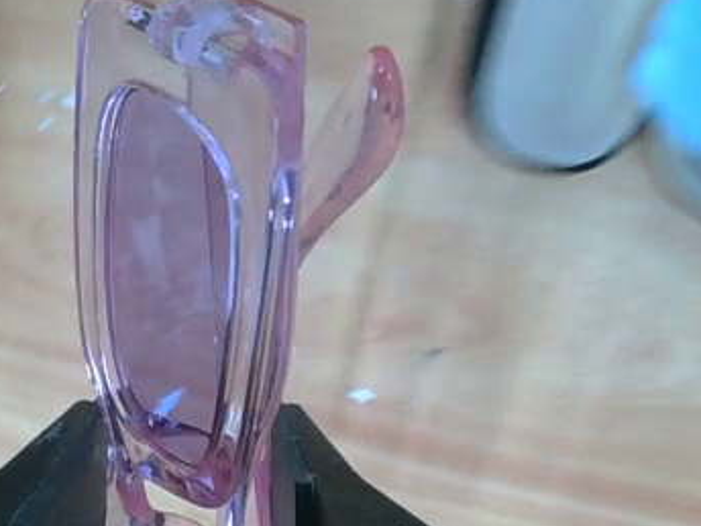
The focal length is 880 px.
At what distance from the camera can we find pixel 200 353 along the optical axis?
0.444ft

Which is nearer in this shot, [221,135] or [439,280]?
[221,135]

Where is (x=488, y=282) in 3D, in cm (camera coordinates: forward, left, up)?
(26.4, -3.9, -0.6)

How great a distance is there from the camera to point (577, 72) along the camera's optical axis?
0.228 m

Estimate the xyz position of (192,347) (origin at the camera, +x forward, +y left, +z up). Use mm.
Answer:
(135, 25, -13)

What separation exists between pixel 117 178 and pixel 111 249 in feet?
0.039

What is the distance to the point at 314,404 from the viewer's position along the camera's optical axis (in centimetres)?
27.7

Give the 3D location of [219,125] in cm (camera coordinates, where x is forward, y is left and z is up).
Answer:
(11.8, 1.8, 1.8)

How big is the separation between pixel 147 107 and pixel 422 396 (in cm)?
17.5

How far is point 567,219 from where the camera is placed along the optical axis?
25.9 centimetres

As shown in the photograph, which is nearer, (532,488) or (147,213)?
(147,213)

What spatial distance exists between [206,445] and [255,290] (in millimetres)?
31

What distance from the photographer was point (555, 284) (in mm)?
263

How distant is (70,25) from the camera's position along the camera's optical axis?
0.843ft

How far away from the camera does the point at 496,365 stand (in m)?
0.269

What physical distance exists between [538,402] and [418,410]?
0.116 ft

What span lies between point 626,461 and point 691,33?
4.83 inches

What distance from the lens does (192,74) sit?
0.378 ft

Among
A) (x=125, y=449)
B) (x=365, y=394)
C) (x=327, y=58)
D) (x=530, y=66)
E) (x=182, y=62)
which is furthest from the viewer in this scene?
(x=365, y=394)

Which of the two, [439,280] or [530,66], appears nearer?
[530,66]

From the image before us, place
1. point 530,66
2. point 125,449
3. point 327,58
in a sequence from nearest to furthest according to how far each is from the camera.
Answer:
point 125,449
point 530,66
point 327,58

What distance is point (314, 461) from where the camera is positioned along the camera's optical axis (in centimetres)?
11.1

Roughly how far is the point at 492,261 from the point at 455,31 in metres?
0.066
